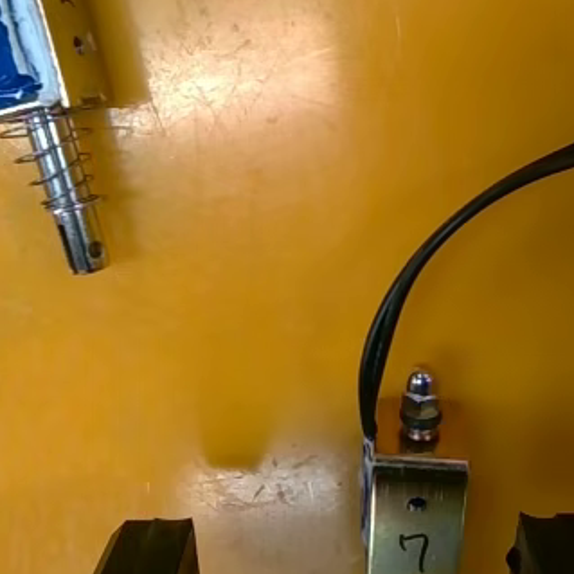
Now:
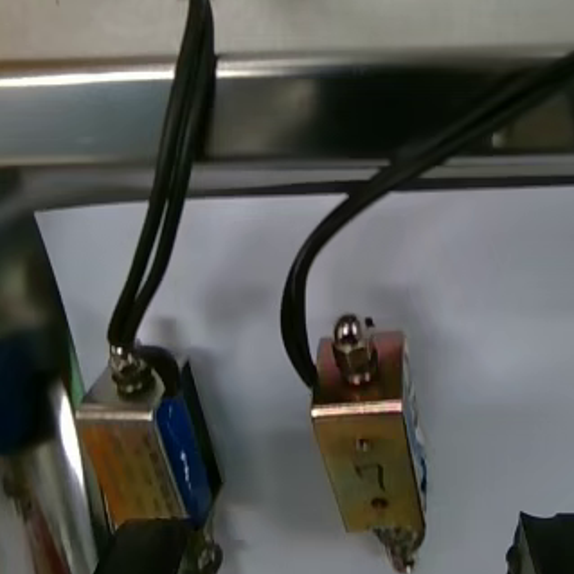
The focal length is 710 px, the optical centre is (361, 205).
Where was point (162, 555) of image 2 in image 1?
on the gripper
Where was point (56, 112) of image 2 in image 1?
out of view
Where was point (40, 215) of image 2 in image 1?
out of view
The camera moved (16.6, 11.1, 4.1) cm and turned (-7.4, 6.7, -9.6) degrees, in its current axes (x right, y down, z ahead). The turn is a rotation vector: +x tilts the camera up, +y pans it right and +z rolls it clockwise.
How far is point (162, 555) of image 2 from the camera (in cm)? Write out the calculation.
In image 1: it moves with the camera, so can't triangulate
Depth ≈ 9.2 cm
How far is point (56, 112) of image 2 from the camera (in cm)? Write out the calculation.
In image 1: out of view, so can't triangulate
Depth ≈ 7.5 cm
